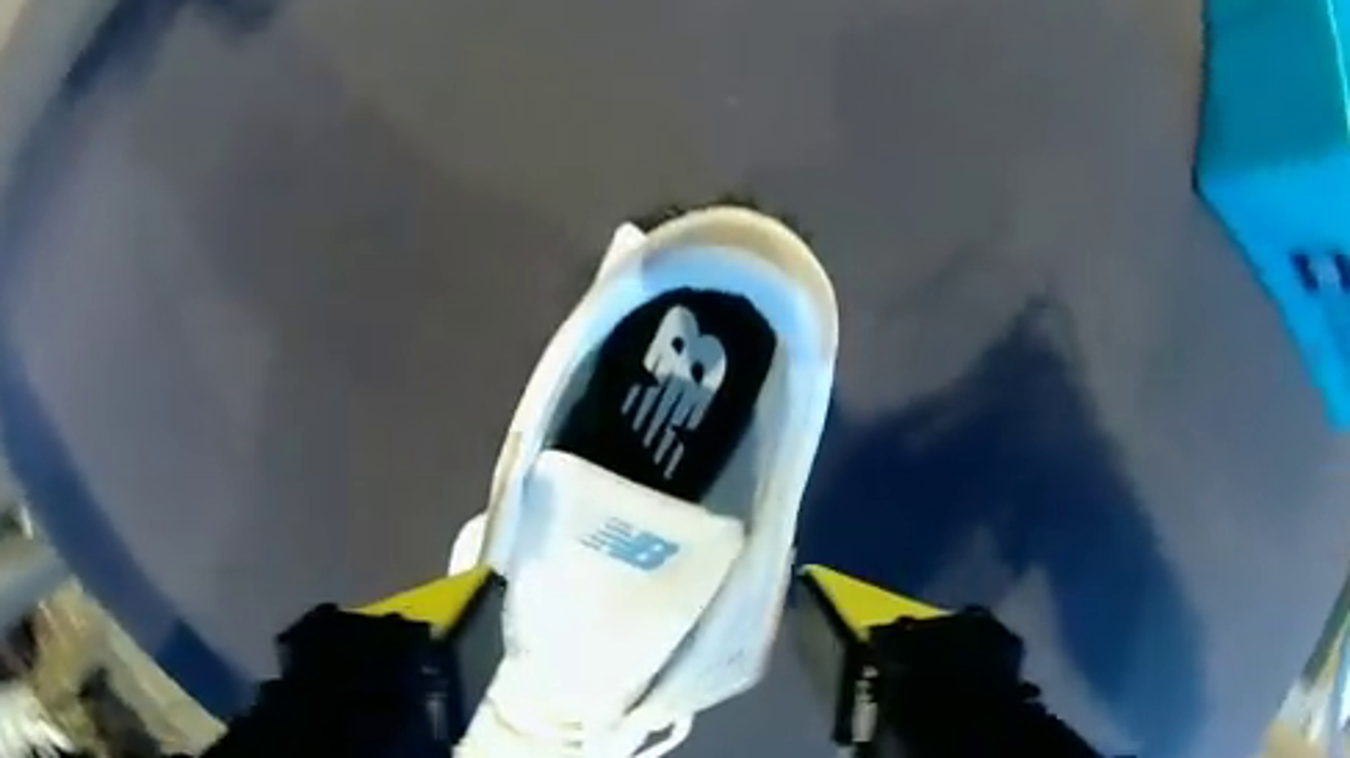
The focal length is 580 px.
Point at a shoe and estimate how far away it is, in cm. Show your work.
Pixel: (634, 529)
Edge pixels: (492, 481), (790, 555)
Apparent size = √((790 - 492)² + (555 - 481)²) = 307 px
Physical size ≈ 9.0 cm
Depth = focal length × physical size / apparent size = 580 × 9.0 / 307 = 17.0 cm
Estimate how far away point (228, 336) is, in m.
0.25
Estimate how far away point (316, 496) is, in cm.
25.5
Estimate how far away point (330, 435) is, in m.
0.25
